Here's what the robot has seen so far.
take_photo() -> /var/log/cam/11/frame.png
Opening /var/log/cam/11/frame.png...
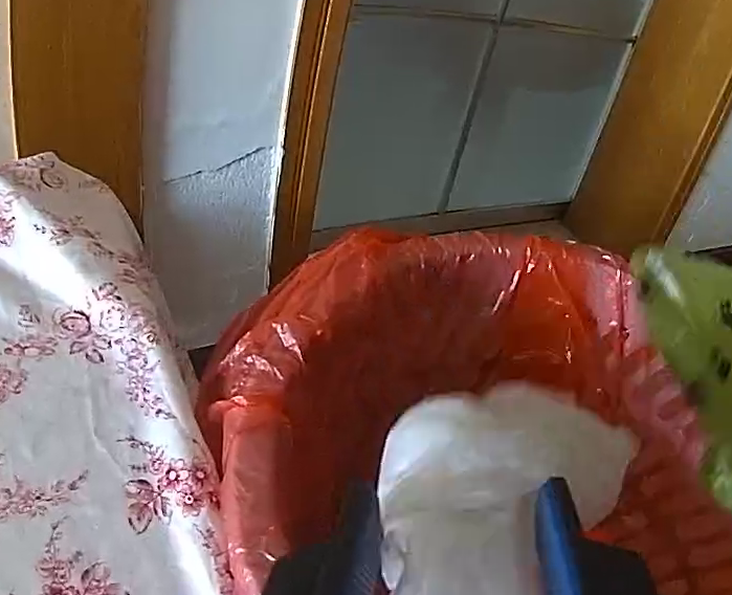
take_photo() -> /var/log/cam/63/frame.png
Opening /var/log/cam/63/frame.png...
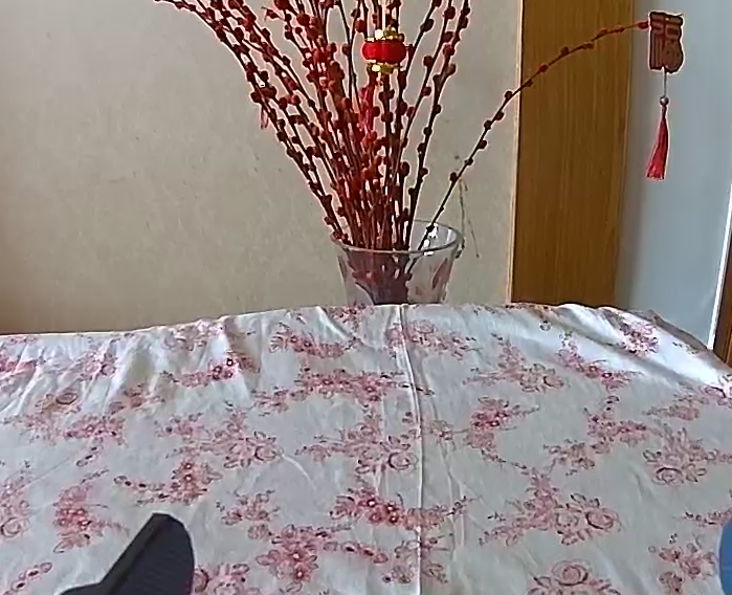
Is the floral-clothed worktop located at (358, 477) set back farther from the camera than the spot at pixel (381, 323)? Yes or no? No.
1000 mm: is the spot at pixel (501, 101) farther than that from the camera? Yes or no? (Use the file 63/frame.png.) No.
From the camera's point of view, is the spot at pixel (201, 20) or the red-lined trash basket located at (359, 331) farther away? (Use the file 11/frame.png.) The spot at pixel (201, 20).
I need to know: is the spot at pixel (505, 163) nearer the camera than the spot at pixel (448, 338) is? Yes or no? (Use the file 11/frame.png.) No.
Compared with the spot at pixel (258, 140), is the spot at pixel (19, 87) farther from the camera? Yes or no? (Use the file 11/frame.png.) No.
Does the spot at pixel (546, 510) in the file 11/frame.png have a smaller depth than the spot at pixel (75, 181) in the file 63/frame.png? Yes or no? Yes.
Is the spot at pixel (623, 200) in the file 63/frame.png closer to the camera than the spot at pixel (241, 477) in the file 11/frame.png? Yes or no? No.
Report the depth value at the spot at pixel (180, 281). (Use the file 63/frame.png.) 977 mm.
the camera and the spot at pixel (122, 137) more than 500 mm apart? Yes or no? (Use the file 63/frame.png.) Yes.
